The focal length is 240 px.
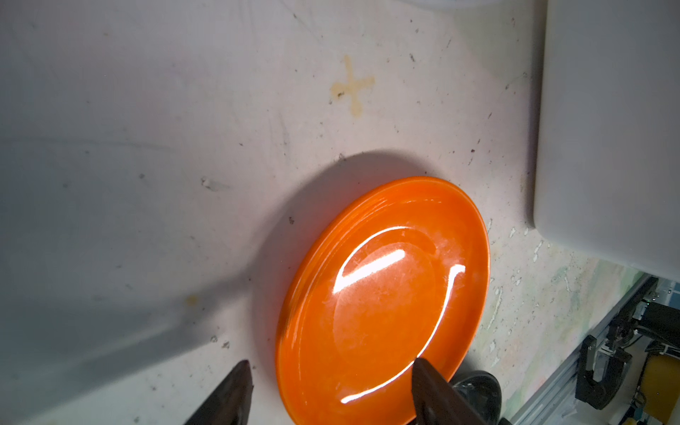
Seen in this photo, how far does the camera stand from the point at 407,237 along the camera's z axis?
0.136 meters

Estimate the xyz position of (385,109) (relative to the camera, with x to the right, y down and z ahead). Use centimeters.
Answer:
(2.8, -5.8, 12.0)

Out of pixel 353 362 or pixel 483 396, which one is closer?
pixel 353 362

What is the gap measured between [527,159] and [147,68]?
0.242 meters

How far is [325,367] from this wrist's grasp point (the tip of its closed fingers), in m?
0.040

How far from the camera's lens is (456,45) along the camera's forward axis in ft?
0.430

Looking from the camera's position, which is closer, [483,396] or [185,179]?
[185,179]

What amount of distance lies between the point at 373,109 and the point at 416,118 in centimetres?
2.9

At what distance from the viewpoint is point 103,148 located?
77 millimetres

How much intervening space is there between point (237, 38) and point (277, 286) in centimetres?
9.5

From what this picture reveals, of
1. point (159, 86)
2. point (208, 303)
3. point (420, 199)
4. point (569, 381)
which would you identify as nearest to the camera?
point (159, 86)

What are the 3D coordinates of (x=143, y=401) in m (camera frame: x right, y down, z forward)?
(-0.078, 0.065, 0.099)

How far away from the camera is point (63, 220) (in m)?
0.076

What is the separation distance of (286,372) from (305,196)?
0.077 m

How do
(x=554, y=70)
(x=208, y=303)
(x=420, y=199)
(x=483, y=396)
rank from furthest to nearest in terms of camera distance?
(x=483, y=396), (x=554, y=70), (x=420, y=199), (x=208, y=303)

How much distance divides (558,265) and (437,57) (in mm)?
267

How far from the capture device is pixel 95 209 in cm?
7.9

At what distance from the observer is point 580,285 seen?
31.1 centimetres

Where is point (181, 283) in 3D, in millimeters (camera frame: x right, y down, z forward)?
(-59, 19, 95)

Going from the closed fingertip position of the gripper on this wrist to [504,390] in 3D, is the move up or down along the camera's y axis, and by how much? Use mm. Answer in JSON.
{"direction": "down", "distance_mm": 118}

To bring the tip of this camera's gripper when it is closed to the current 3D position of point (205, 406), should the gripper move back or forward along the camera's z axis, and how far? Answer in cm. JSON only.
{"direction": "back", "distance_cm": 2.5}

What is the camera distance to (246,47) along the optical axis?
0.088m

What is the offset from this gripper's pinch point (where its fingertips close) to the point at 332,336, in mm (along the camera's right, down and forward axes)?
(2, 2, 34)

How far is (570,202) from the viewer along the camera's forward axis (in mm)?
172

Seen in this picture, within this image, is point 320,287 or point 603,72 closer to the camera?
point 320,287

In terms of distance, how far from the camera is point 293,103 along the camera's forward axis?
3.91 inches

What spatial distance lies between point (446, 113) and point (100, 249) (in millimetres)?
172
